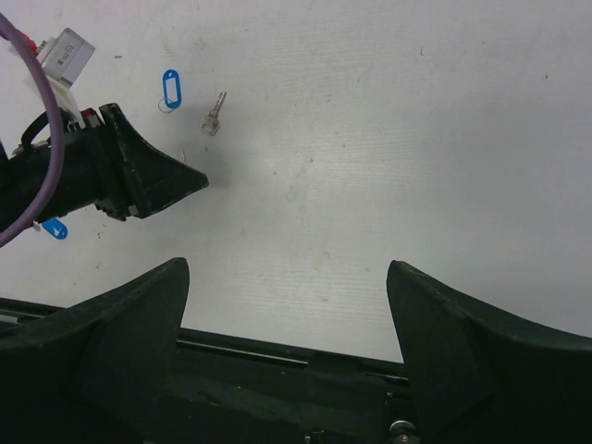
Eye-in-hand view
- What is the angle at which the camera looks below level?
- approx. 72°
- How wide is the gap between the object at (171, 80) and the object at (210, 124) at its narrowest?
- approx. 0.038 m
